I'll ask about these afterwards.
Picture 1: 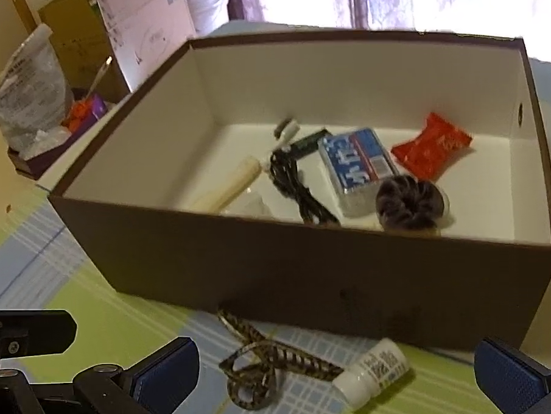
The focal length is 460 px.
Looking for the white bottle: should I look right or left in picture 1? Right
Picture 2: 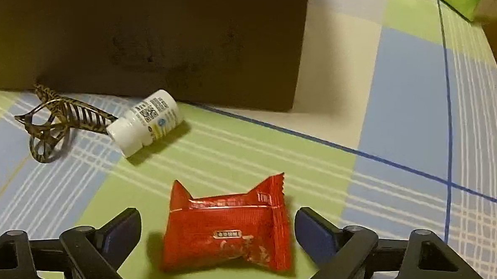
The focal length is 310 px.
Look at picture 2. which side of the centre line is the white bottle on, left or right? Left
